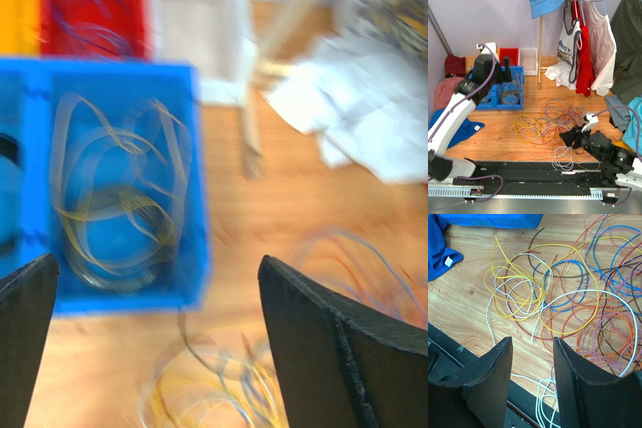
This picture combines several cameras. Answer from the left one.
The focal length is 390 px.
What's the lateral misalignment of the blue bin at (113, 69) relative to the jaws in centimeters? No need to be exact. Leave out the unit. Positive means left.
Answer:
+5
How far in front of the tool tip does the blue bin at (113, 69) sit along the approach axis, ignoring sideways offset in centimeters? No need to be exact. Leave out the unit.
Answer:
26
